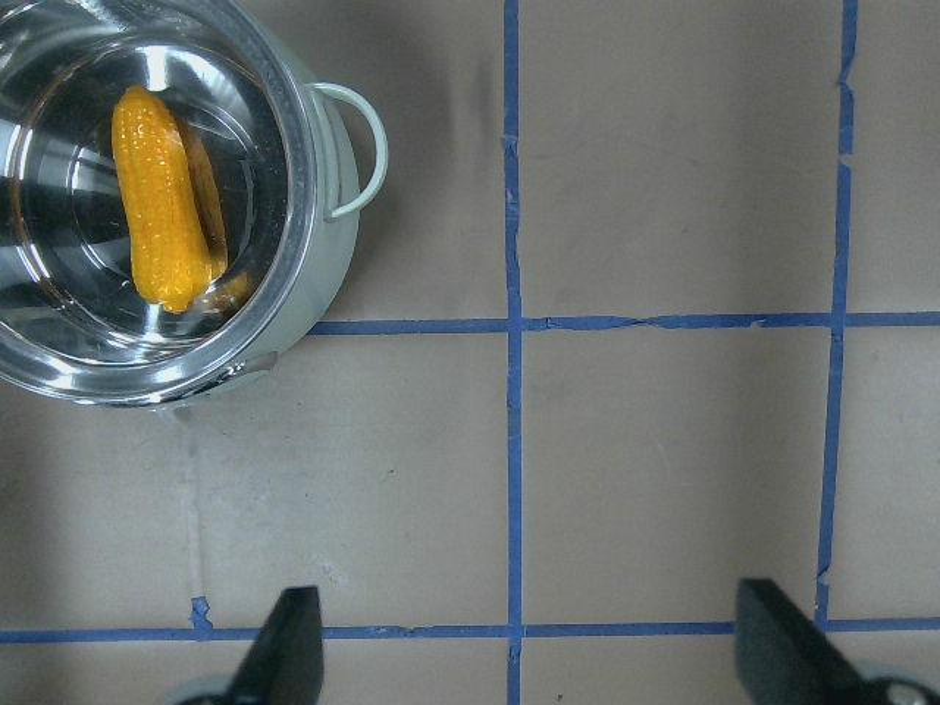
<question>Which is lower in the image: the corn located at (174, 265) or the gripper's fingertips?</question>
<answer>the gripper's fingertips</answer>
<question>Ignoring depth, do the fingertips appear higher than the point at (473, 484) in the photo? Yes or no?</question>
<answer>no</answer>
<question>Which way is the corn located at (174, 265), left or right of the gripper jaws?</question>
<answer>left</answer>
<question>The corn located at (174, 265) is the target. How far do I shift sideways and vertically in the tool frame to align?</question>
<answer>left 19.4 centimetres; up 8.8 centimetres</answer>
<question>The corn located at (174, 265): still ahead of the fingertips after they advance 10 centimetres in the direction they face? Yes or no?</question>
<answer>yes</answer>
